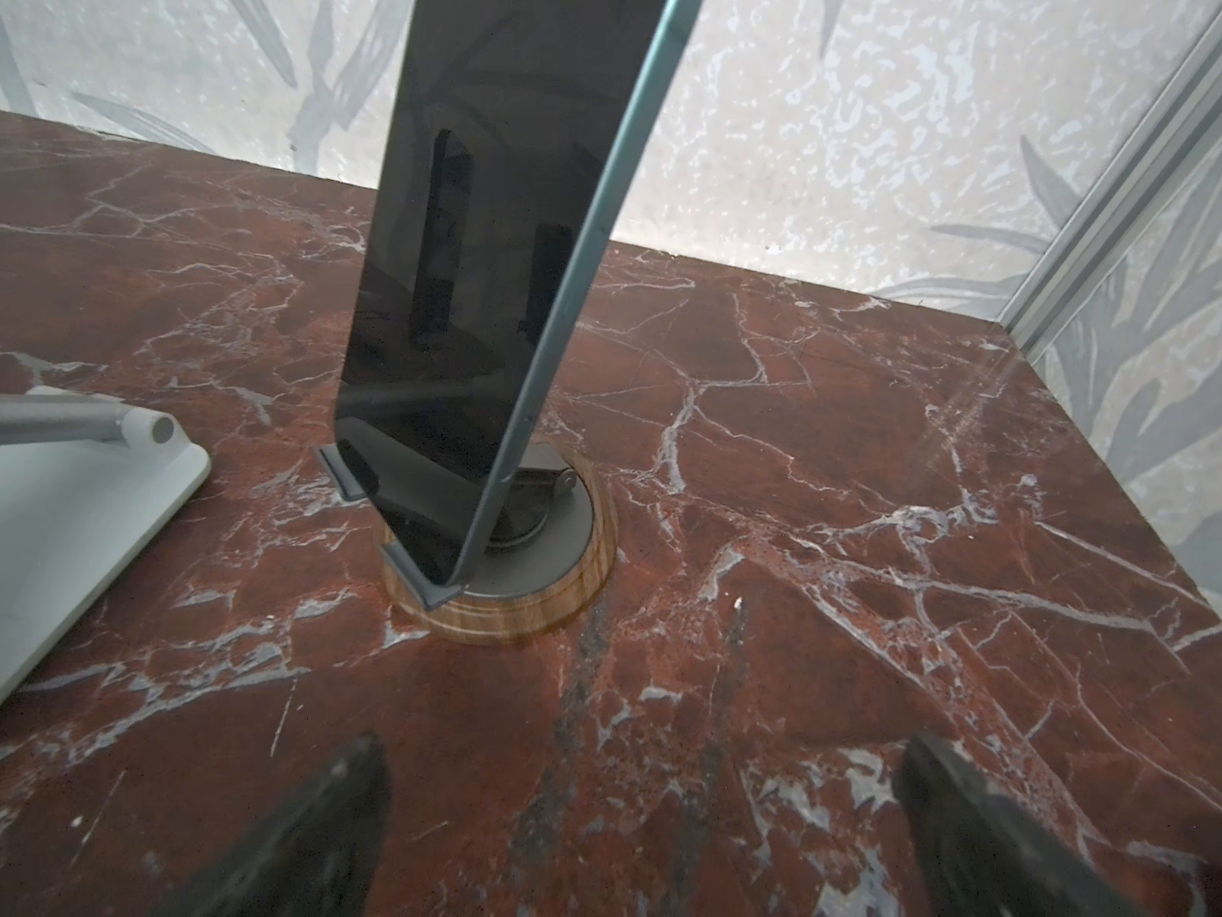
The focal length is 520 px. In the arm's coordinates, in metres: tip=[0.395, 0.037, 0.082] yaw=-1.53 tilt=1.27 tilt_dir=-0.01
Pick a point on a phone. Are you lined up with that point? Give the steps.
Phone: pixel (531, 87)
Spot straight below the gripper: (593, 854)
Offset right in the image ≈ -0.031 m
Offset up in the image ≈ 0.085 m
Image right, in the arm's axes = (cos(yaw), sin(yaw)) = (cos(-1.53), sin(-1.53)) = (0.041, -0.999)
Image up, in the arm's axes = (-sin(yaw), cos(yaw)) = (0.999, 0.041)
Move = offset right × image right + offset up × image up = -0.031 × (0.041, -0.999) + 0.085 × (0.999, 0.041) = (0.084, 0.034) m
Target = tip + move = (0.395, 0.037) + (0.084, 0.034) = (0.479, 0.071) m
Length of the move = √(0.084² + 0.034²) = 0.091 m
Lined up (within 0.02 m)? 0.091 ≥ 0.02, so no
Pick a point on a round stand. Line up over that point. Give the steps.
Round stand: pixel (537, 584)
Spot straight below the gripper: (593, 854)
Offset right in the image ≈ -0.025 m
Offset up in the image ≈ 0.071 m
Image right, in the arm's axes = (cos(yaw), sin(yaw)) = (cos(-1.53), sin(-1.53)) = (0.041, -0.999)
Image up, in the arm's axes = (-sin(yaw), cos(yaw)) = (0.999, 0.041)
Move = offset right × image right + offset up × image up = -0.025 × (0.041, -0.999) + 0.071 × (0.999, 0.041) = (0.070, 0.028) m
Target = tip + move = (0.395, 0.037) + (0.070, 0.028) = (0.465, 0.065) m
Length of the move = √(0.070² + 0.028²) = 0.075 m
Lined up to begin with (within 0.02 m)? 0.075 ≥ 0.02, so no
